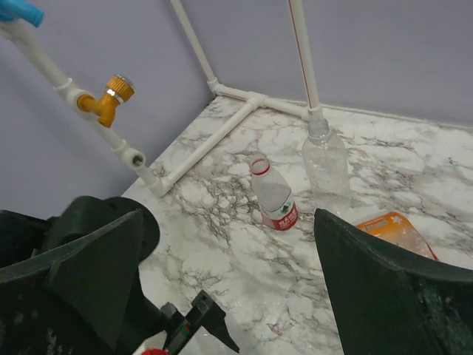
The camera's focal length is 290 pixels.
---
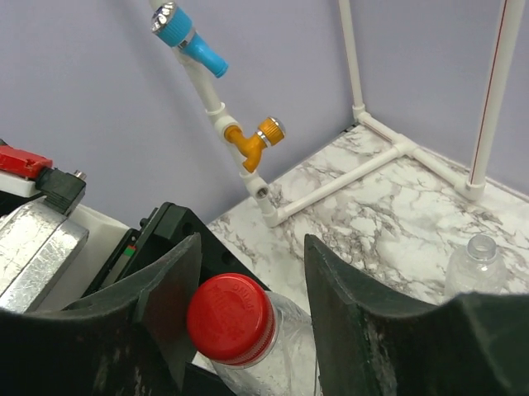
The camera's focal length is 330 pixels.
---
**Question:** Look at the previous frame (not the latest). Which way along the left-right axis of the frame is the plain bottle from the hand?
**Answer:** Right

